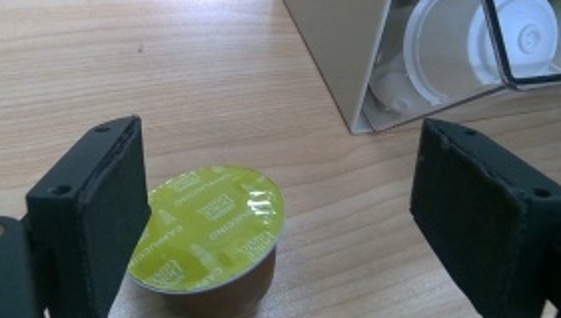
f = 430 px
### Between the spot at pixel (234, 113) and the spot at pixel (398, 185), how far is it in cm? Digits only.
8.2

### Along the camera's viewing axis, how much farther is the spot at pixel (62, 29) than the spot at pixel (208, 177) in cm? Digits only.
8.1

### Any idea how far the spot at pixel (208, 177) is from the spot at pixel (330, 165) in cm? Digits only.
7.7

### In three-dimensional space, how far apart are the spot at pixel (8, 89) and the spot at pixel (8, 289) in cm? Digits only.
16.6

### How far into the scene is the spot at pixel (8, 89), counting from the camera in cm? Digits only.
19.0

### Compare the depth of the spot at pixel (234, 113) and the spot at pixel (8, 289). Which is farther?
spot at pixel (234, 113)

